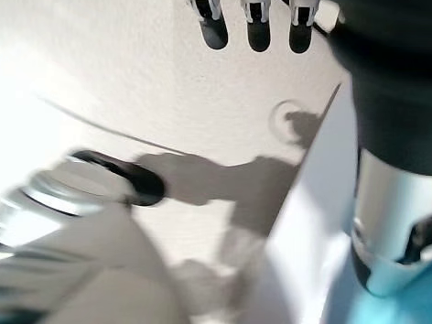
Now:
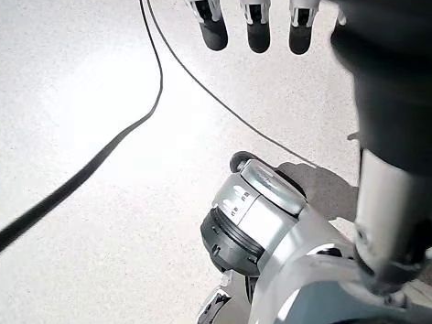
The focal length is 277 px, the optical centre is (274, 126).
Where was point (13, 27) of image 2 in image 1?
out of view
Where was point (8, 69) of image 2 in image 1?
out of view
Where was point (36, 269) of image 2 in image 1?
out of view
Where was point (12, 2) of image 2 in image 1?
out of view
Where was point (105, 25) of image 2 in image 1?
out of view
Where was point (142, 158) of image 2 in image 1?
out of view
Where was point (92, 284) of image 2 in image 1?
out of view
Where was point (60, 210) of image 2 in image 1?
out of view
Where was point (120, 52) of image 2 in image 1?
out of view
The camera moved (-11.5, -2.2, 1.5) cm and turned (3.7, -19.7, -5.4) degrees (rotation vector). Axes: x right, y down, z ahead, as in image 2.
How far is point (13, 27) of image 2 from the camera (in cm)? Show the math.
Same point in image 1: out of view, so can't triangulate
Depth by eye ≈ 60.2 cm
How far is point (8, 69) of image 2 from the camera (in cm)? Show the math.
Same point in image 1: out of view, so can't triangulate
Depth by eye ≈ 59.2 cm
